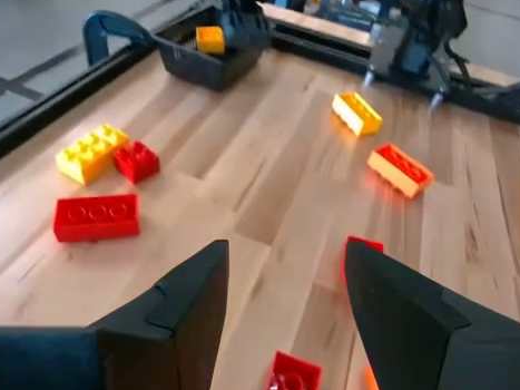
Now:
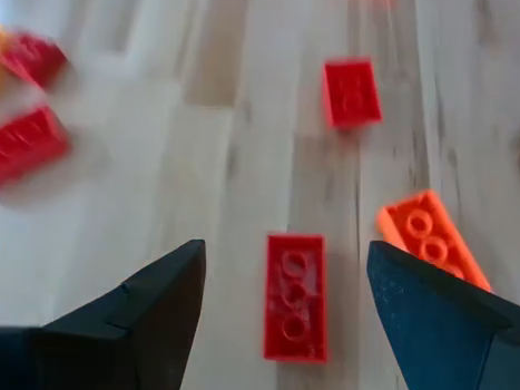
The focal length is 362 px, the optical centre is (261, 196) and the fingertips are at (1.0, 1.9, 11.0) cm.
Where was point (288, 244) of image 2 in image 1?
[292, 366]
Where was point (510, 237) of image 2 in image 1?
out of view
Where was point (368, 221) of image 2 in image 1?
[355, 375]
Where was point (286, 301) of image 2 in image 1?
out of view
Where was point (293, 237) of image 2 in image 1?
[297, 360]
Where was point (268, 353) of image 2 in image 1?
out of view
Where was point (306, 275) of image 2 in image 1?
out of view
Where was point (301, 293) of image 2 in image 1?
out of view
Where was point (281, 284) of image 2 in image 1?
out of view
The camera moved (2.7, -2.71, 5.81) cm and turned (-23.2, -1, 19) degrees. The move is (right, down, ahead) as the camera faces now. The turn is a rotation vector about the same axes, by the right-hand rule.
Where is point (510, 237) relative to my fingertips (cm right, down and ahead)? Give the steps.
In image 1: out of view, so can't triangulate
Depth by eye ≈ 21.7 cm
Right of the camera ≈ 15.2 cm
Down from the camera ≈ 2.5 cm
From the fingertips = (right, down, depth) - fingertips = (15.2, 2.5, 21.7) - (1.0, 1.9, 11.0) = (14.2, 0.6, 10.7) cm
Between the fingers? no
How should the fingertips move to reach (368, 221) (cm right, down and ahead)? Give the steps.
In image 1: (355, 375)
Lens distortion: small
Without the rotation = (355, 375) rotated by (23.2, 1, -19) degrees = (379, 182)
Shift in y = 182 - 221 = -39 px
Pixels from centre = 182 - 196 = -14 px
Depth = (focal length · move down - pixels from centre · move ahead) / shift = (362 · (-2.71) - (-14) · 5.81) / (-39) = (-981.02 - (-81.34)) / (-39) = -899.68 / (-39) = 23.1 cm
Right of the camera = (x - centre x) · depth / focal length = (368 - 261) · 23.1 / 362 = 6.8 cm
Down from the camera = (y - centre y) · depth / focal length = (221 - 196) · 23.1 / 362 = 1.6 cm
From the fingertips = (right, down, depth) - fingertips = (6.8, 1.6, 23.1) - (1.0, 1.9, 11.0) = (5.8, -0.3, 12.1) cm
Between the fingers? no
